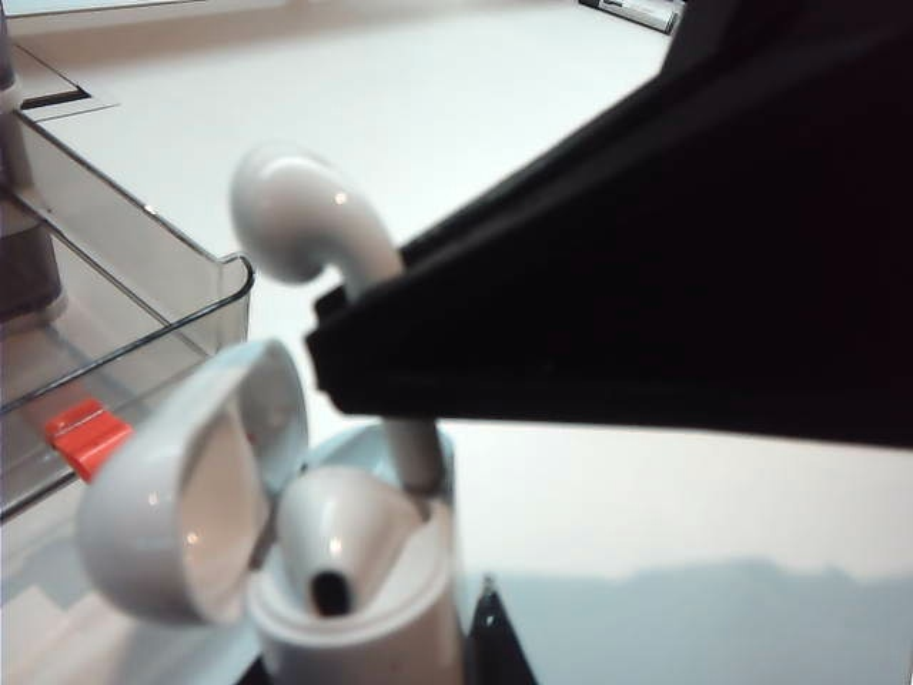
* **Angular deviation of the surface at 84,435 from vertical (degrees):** 86
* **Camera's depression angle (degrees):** 41
